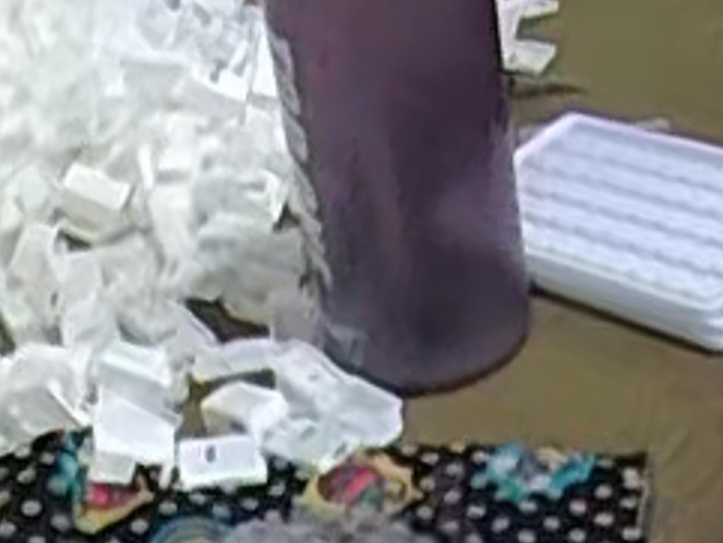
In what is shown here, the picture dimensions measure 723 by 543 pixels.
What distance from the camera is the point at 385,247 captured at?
1.873 ft

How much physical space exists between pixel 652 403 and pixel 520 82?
0.245m

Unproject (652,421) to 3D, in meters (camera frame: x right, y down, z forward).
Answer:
(0.093, 0.048, 0.537)

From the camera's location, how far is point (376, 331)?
580 mm

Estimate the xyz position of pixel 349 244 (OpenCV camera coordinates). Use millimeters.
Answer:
(-4, -9, 561)

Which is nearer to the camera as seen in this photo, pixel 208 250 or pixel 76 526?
pixel 76 526

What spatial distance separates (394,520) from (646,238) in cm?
15.2

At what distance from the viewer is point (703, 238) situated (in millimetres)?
586

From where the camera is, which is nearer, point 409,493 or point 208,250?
point 409,493

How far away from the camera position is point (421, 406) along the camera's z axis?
0.548m

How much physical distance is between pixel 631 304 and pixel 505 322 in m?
0.050

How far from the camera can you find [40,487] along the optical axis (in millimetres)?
527

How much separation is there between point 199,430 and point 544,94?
271mm

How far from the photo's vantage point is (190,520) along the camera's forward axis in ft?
1.689

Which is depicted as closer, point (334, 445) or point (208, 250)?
point (334, 445)

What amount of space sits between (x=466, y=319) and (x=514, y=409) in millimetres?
55

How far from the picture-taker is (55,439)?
0.544 metres

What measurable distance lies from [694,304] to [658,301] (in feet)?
0.043

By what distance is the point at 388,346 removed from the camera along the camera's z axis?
0.582 meters

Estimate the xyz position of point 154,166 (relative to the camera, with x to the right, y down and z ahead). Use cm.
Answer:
(-8.2, -4.2, 67.4)

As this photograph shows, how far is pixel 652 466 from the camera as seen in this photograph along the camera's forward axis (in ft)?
1.660
